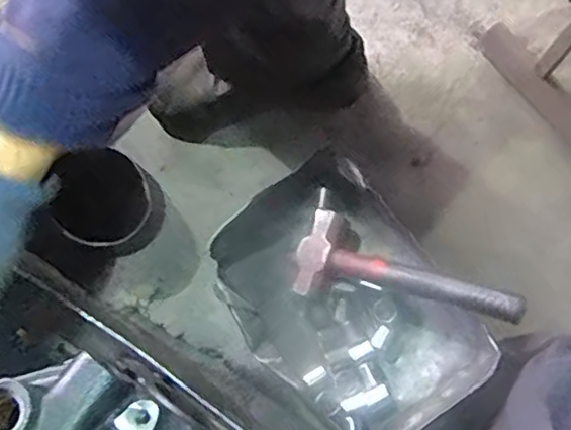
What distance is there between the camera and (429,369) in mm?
676

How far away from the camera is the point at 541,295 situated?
2.286ft

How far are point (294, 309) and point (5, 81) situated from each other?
46.5cm

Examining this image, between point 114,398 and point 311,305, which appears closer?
point 114,398

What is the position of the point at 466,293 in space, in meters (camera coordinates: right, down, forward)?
(0.176, 0.077, 0.607)

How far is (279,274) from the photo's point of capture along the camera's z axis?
0.71 metres

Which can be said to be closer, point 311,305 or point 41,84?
point 41,84

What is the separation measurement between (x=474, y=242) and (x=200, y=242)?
1.050 ft

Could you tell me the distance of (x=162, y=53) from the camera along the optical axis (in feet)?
1.02

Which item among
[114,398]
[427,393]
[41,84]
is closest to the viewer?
[41,84]

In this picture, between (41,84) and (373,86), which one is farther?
(373,86)

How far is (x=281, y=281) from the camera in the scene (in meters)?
0.71

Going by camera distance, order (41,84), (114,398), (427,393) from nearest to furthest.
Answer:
(41,84) → (114,398) → (427,393)

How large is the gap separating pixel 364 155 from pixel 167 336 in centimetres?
30.5

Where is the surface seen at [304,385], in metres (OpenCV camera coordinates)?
(0.020, 0.180, 0.661)

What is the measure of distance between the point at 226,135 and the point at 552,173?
384mm

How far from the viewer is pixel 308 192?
724 millimetres

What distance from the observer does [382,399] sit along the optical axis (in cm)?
66.6

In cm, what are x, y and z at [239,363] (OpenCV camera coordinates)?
(-5.2, 16.6, 70.4)

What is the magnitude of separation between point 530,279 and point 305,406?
0.943 ft

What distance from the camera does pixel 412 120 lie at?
74.7 cm

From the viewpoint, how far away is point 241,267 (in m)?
0.71

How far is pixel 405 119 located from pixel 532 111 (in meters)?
0.15
